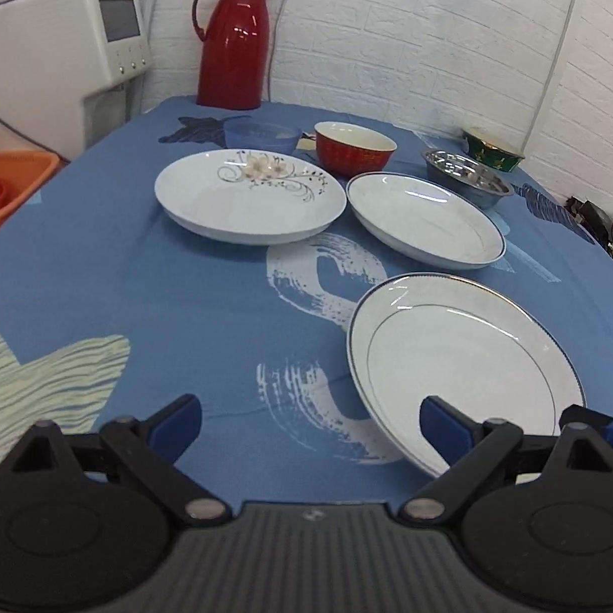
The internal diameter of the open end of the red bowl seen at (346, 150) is 10 cm.
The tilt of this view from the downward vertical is 48 degrees.
